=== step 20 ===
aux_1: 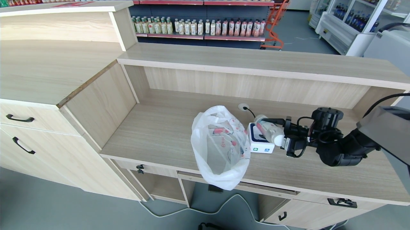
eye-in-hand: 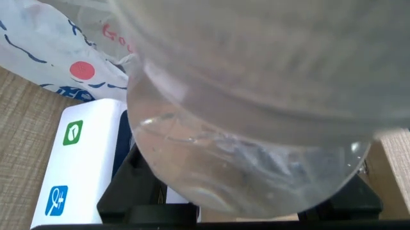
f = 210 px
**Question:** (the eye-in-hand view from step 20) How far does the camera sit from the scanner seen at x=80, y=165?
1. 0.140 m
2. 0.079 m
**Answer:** 1.

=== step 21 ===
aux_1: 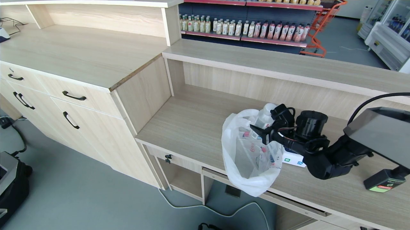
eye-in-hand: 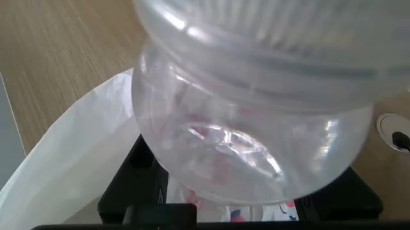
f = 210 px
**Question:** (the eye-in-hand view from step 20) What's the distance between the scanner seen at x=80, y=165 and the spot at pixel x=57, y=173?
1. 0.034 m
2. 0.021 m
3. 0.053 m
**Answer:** 2.

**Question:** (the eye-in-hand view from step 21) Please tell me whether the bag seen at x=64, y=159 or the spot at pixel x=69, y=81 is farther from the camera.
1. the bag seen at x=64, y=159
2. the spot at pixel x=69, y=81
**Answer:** 2.

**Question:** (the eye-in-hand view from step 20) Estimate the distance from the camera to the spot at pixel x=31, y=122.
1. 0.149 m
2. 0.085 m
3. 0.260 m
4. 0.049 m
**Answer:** 1.

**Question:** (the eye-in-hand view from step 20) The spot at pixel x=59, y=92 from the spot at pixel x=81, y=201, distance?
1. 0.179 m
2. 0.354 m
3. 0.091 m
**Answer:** 3.

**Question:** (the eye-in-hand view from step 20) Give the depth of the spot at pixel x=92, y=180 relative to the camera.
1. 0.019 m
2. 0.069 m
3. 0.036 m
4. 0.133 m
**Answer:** 4.

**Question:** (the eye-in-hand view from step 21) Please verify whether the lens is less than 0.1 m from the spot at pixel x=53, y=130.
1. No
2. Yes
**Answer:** 1.

